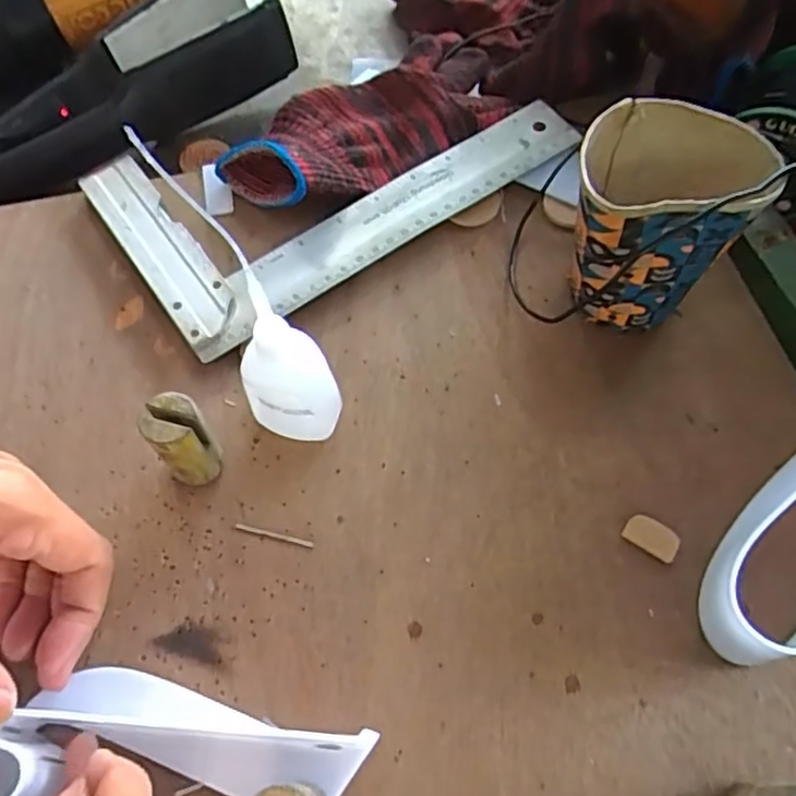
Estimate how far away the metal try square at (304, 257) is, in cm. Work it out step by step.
Endpoints: (179, 333), (552, 107)
Real size ≈ 25.7 cm
Apparent size = sqrt((552 - 179)^2 + (333 - 107)^2) = 436 px
Focal length ≈ 690 px
Depth = focal length * real size / apparent size = 690 * 25.7 / 436 = 40.7 cm
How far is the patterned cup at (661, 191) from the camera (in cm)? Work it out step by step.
Endpoints: (652, 97), (652, 328)
Real size ≈ 11.0 cm
Apparent size = 328 - 97 = 231 px
Depth = focal length * real size / apparent size = 690 * 11.0 / 231 = 32.9 cm
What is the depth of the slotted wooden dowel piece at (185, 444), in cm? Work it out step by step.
Endpoints: (155, 395), (208, 484)
Real size ≈ 4.7 cm
Apparent size = sqrt((208 - 155)^2 + (484 - 395)^2) = 104 px
Depth = focal length * real size / apparent size = 690 * 4.7 / 104 = 31.2 cm
